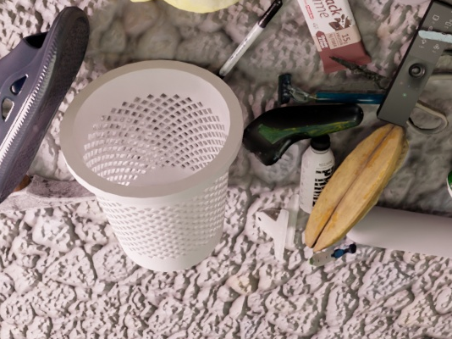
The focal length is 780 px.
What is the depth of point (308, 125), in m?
0.88
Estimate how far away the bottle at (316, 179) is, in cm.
96.9
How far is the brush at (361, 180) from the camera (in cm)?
94.8
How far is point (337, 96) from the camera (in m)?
0.89
